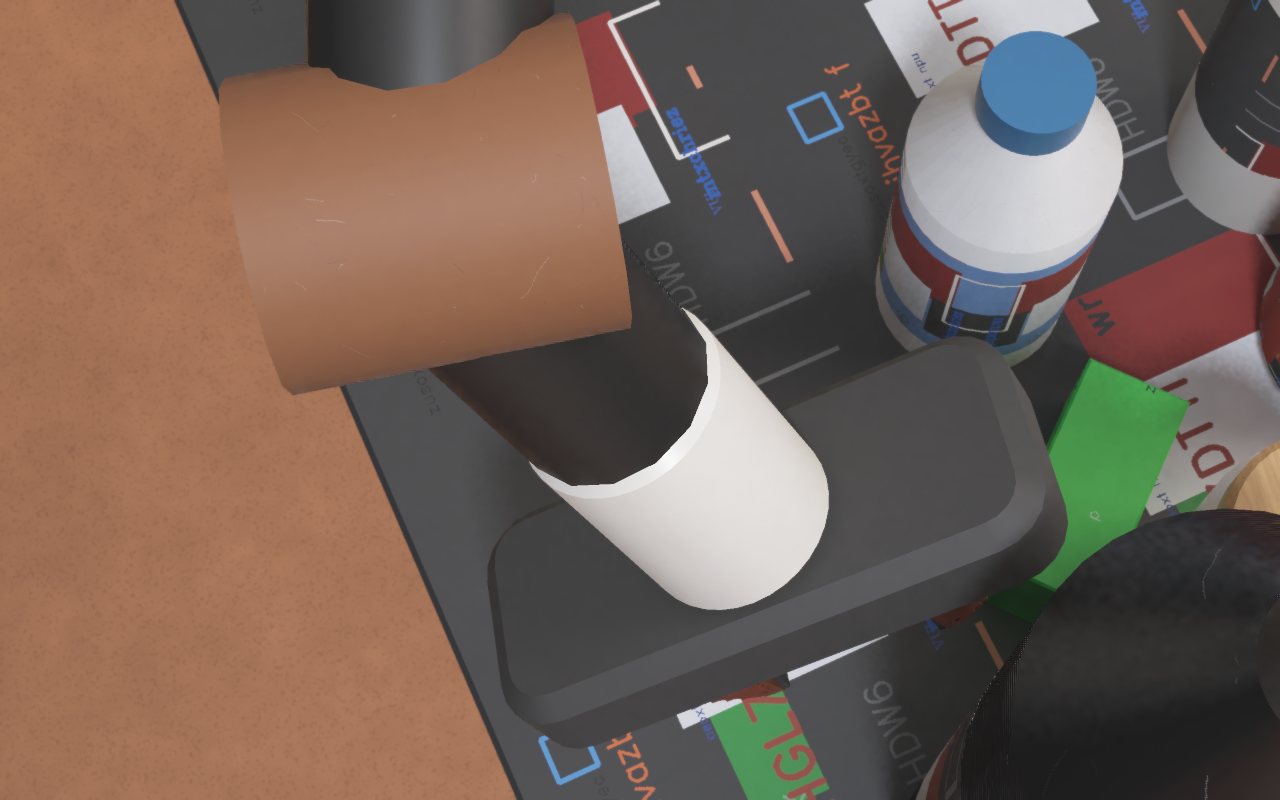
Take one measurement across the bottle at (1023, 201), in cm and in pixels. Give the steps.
Physical size: about 5.9 cm
Opposite edges: (898, 173), (1104, 220)
Apparent size = sqrt((1104 - 898)^2 + (220 - 173)^2) = 211 px
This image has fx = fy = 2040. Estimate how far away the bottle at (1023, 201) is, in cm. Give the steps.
Distance from the camera = focal length * physical size / apparent size = 2040 * 5.9 / 211 = 57.0 cm
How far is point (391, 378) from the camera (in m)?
0.657
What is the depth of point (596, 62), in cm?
69.3
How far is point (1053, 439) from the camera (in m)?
0.602
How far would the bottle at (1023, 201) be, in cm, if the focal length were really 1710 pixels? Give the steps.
Distance from the camera = focal length * physical size / apparent size = 1710 * 5.9 / 211 = 47.8 cm
